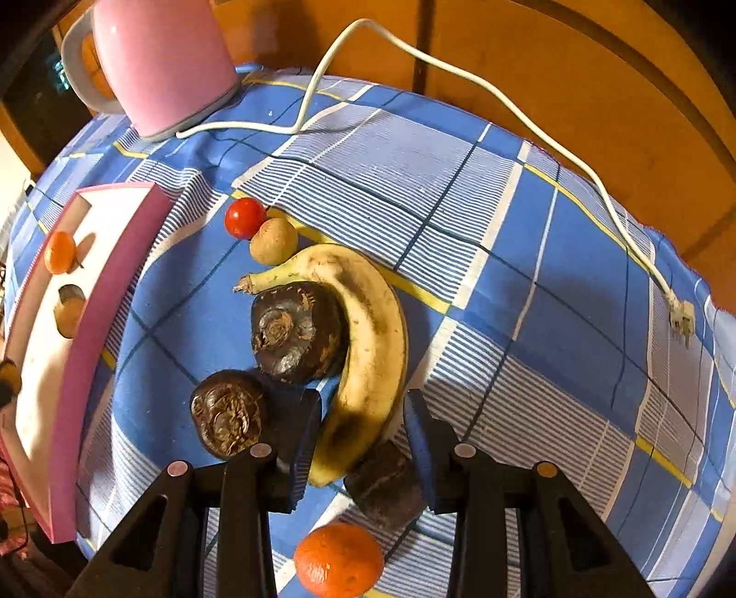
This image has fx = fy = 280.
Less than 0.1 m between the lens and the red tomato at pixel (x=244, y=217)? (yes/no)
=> No.
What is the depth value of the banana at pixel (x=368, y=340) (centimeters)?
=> 12.0 cm from the camera.
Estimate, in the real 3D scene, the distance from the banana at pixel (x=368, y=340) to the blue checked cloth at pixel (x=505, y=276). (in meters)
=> Just about 0.096 m.
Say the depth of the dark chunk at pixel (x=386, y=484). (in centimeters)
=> The depth is 9.4 cm.
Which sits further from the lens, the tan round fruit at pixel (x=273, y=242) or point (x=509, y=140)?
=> Point (x=509, y=140) sits farther back.
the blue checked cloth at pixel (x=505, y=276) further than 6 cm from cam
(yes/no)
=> Yes.
